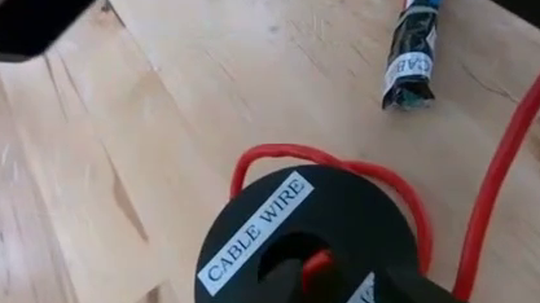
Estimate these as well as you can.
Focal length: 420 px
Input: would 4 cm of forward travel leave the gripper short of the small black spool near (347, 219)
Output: no
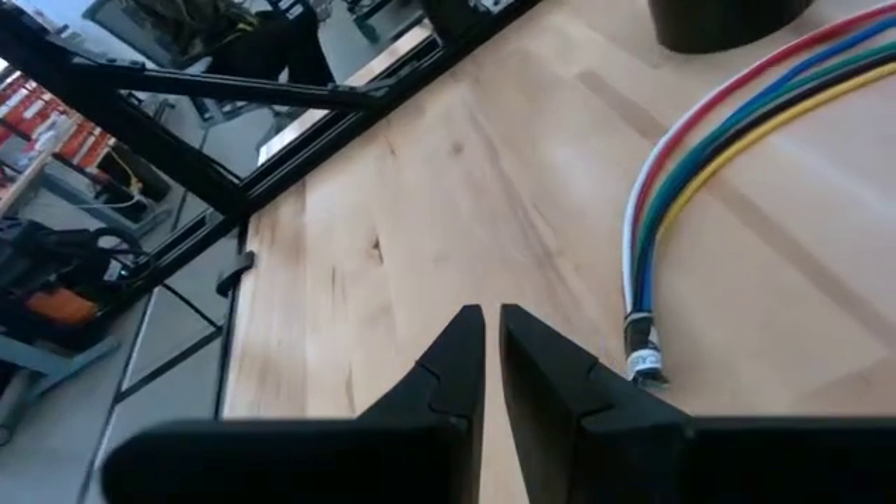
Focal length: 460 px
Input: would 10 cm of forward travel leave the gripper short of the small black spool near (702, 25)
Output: yes
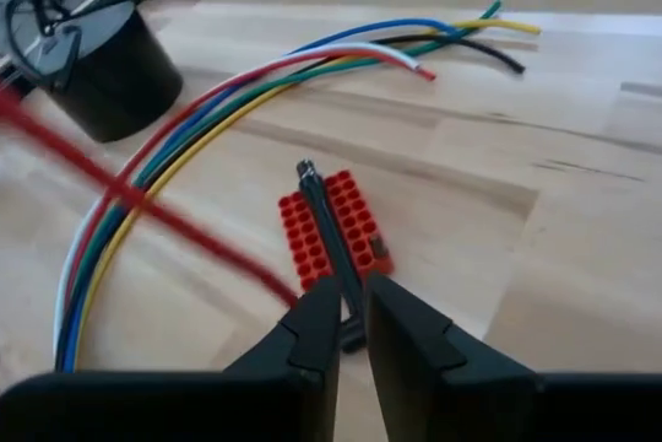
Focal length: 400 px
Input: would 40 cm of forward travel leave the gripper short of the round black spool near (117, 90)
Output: no
